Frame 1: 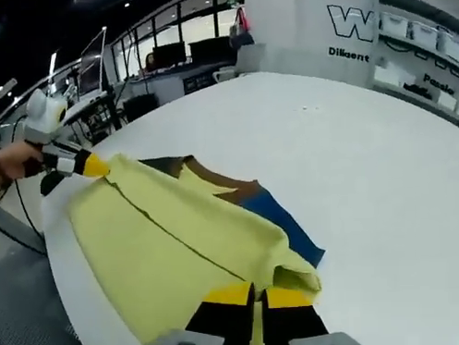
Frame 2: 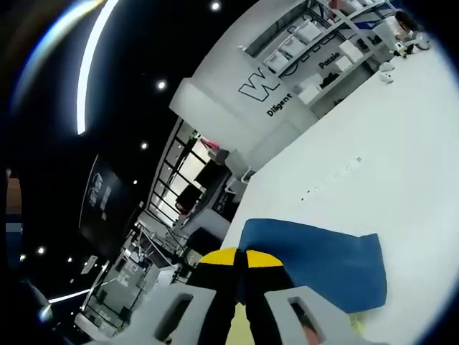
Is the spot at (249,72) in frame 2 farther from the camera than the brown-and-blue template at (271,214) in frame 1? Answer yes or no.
Yes.

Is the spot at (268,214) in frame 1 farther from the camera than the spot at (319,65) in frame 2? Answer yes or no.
No.

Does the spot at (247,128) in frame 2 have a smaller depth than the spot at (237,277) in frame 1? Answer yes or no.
No.

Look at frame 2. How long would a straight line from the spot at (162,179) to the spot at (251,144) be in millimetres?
3408 mm.

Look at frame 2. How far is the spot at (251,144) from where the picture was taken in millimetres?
2573 mm.

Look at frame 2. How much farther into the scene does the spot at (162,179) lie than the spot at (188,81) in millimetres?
2283 mm.

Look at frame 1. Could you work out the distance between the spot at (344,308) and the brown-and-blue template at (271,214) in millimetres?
117 mm.

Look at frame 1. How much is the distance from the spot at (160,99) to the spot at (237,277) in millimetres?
2522 mm.

